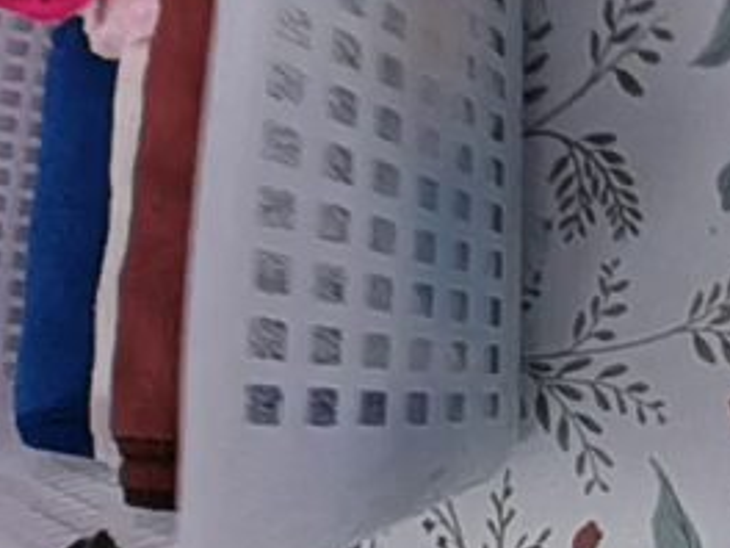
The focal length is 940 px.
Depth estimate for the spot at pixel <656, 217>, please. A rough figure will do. 8in.
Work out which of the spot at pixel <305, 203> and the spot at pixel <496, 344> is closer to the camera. The spot at pixel <305, 203>.
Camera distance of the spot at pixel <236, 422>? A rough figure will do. 5in.
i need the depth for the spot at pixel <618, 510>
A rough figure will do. 8in.
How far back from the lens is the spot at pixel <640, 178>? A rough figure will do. 8in.
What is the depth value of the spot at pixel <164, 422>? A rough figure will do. 9in.
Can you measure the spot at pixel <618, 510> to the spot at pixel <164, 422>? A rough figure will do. 4in.
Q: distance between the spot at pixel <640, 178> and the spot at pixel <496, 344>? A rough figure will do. 2in.
